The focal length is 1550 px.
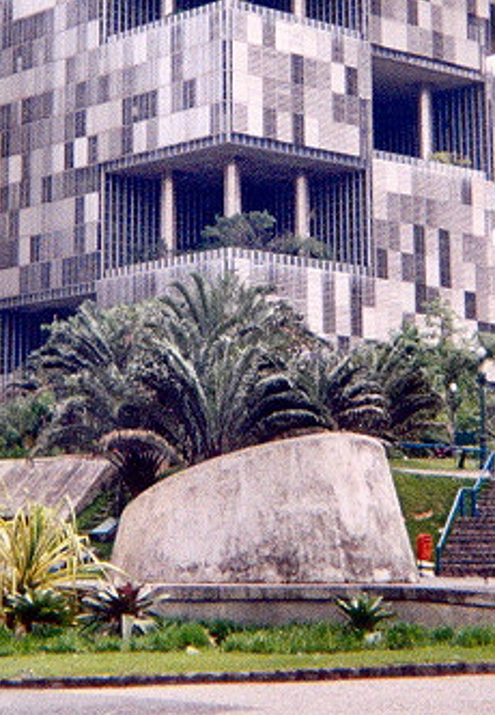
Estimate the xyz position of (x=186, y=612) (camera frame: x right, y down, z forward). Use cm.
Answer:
(-87, 361, 2233)

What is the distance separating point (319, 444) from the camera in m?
26.0

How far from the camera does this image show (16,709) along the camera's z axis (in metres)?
12.5

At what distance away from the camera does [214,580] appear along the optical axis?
2543 cm

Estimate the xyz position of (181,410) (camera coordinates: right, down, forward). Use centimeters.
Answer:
(-165, 132, 3913)

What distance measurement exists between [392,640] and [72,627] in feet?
13.7

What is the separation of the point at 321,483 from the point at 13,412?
145 feet

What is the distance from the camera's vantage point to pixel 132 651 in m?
17.9

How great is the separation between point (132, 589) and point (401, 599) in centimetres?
419

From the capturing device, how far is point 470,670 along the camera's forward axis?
1515 centimetres

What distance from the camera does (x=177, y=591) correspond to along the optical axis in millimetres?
22370

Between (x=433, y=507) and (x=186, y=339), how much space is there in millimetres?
8538

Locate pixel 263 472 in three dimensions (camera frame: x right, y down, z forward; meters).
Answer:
(0.27, 1.90, 25.95)

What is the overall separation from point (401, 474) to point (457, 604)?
24.2 meters

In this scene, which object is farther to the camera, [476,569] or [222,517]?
[476,569]

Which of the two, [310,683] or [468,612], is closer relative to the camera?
[310,683]

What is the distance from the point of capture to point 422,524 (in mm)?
42729

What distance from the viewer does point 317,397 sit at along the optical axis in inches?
1621

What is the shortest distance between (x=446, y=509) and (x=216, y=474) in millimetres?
18328

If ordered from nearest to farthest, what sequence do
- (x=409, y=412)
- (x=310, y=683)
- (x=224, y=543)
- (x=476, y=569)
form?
1. (x=310, y=683)
2. (x=224, y=543)
3. (x=476, y=569)
4. (x=409, y=412)

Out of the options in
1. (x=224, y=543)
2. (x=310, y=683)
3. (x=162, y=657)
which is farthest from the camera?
(x=224, y=543)

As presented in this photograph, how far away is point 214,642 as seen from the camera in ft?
63.0

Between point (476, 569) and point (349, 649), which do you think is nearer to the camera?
point (349, 649)
